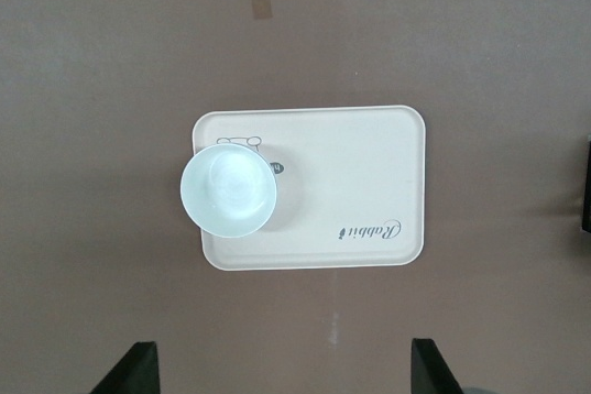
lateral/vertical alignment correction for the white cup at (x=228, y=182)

0.104 m left and 0.033 m up in the end effector's frame.

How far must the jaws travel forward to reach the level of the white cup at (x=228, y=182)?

0.406 m from the fingertips.

